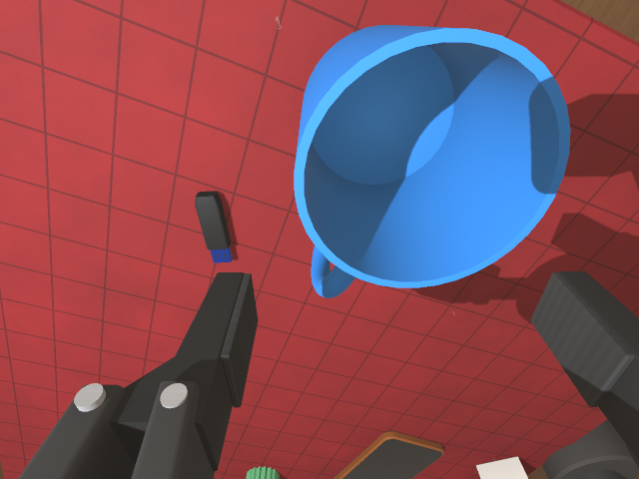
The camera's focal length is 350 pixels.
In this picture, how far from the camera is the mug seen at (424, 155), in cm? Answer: I'd say 19.4 centimeters.
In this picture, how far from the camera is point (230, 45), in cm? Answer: I'd say 16.8 centimeters.
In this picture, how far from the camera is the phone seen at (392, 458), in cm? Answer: I'd say 36.7 centimeters.
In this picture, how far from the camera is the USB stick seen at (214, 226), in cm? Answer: I'd say 21.0 centimeters.
